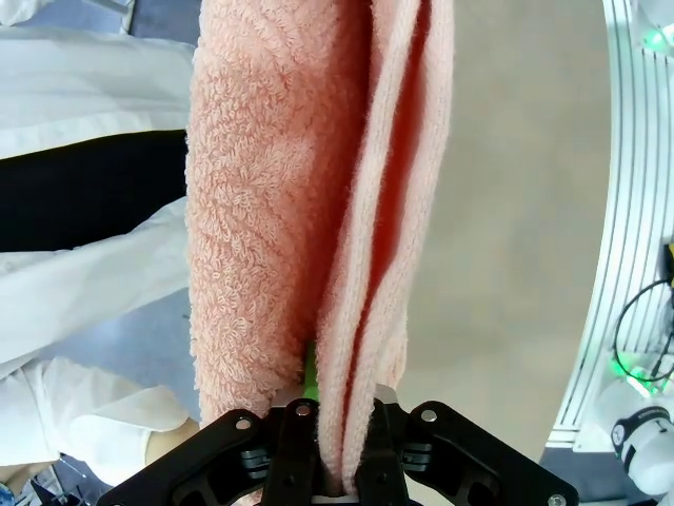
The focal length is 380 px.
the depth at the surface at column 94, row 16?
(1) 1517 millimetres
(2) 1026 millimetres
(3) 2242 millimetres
(1) 1517 millimetres
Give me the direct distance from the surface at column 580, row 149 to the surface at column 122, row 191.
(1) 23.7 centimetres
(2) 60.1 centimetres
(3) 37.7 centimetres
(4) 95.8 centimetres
(2) 60.1 centimetres
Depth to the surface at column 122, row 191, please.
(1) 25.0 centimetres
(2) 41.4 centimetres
(2) 41.4 centimetres
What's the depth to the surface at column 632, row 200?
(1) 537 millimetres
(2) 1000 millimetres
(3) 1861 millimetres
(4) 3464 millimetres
(1) 537 millimetres
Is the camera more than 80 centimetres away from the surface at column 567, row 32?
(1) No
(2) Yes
(1) No
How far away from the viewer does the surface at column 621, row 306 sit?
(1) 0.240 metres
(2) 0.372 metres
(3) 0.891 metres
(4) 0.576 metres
(4) 0.576 metres
